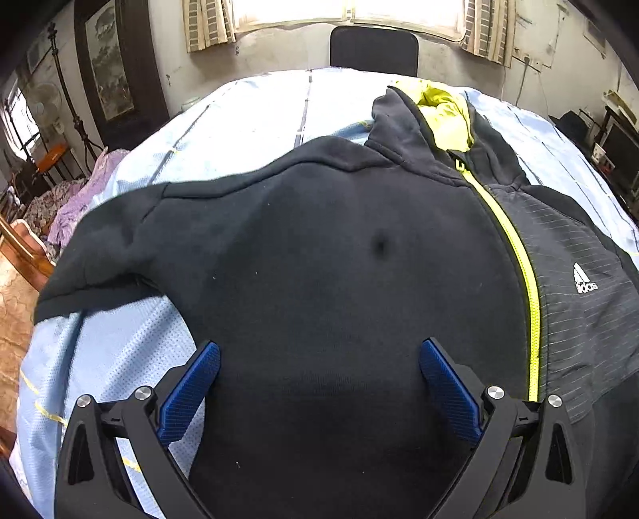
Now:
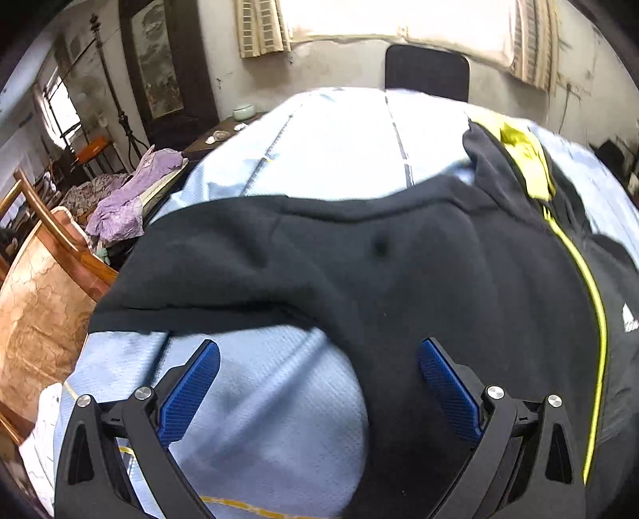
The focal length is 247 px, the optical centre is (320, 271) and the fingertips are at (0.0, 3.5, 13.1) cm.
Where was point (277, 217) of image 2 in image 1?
[157, 202]
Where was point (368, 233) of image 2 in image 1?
[229, 204]
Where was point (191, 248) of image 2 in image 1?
[93, 238]
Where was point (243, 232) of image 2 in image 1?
[126, 218]
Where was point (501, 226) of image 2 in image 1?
[390, 182]
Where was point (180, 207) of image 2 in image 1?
[97, 206]
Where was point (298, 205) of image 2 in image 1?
[177, 189]
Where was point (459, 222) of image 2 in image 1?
[328, 182]
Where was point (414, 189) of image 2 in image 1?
[285, 155]
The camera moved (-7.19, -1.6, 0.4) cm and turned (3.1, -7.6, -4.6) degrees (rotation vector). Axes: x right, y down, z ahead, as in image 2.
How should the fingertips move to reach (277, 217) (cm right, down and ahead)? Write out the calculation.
Same point in image 1: (157, 202)
Lens distortion: too large to triangulate
Depth by eye ~ 16.8 cm
Right of the camera = (x - centre x) * depth / focal length = (277 - 320) * 16.8 / 247 = -2.9 cm
Down from the camera = (y - centre y) * depth / focal length = (217 - 271) * 16.8 / 247 = -3.7 cm
From the fingertips = (right, down, depth) - fingertips = (-2.9, -3.7, 16.8) - (0.0, 3.5, 13.1) = (-2.9, -7.2, 3.7) cm
If I closed now, would that point be between the fingertips? no
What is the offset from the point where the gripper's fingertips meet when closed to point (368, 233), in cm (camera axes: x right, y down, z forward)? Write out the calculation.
Same point in image 1: (229, 204)
Lens distortion: too large to triangulate
Depth by eye ~ 16.0 cm
Right of the camera = (x - centre x) * depth / focal length = (368 - 320) * 16.0 / 247 = 3.1 cm
Down from the camera = (y - centre y) * depth / focal length = (233 - 271) * 16.0 / 247 = -2.5 cm
From the fingertips = (right, down, depth) - fingertips = (3.1, -2.5, 16.0) - (0.0, 3.5, 13.1) = (3.1, -6.0, 2.9) cm
If I closed now, would that point be between the fingertips? no
